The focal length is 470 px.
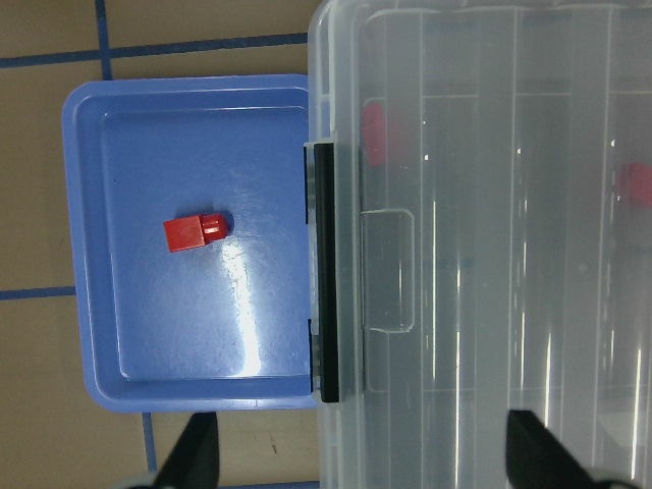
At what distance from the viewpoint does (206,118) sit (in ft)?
1.557

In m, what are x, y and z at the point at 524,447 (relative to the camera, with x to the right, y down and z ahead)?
(0.054, 0.057, 0.131)

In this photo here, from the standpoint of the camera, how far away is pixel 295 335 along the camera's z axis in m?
0.498

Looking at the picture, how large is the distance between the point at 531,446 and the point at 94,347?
45.9 cm

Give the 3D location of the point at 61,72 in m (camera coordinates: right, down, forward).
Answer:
(-0.271, -0.173, 0.474)

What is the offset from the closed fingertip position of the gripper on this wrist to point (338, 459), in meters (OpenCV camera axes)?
(-0.006, 0.095, 0.174)

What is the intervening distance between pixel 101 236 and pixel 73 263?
36 millimetres

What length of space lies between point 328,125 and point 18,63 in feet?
1.213

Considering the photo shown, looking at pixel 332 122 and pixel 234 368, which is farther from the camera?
pixel 234 368

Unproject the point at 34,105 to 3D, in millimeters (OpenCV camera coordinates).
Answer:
(-301, -141, 478)

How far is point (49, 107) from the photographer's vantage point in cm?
47.7

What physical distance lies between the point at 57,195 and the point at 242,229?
0.195 meters

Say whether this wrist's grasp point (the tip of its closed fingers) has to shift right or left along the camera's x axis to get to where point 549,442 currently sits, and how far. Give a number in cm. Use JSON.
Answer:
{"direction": "right", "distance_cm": 4.5}

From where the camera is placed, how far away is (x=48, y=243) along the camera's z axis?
49.1 centimetres

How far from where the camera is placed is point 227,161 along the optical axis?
479 mm

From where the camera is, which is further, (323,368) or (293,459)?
(293,459)

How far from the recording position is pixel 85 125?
46.3cm

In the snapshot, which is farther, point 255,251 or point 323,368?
point 255,251

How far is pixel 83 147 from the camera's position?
0.462 metres

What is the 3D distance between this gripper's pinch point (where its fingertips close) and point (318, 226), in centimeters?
17.2

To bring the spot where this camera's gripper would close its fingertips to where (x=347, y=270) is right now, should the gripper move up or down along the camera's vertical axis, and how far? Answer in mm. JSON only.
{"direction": "up", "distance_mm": 40}

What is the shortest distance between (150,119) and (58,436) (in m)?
0.358

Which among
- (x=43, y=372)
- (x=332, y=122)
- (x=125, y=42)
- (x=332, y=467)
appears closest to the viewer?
(x=332, y=122)

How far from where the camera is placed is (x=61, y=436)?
1.686 ft

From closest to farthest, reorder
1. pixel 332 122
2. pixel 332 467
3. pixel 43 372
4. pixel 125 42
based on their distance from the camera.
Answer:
pixel 332 122 < pixel 332 467 < pixel 125 42 < pixel 43 372

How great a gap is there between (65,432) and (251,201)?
32.7cm

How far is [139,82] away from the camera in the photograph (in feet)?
1.470
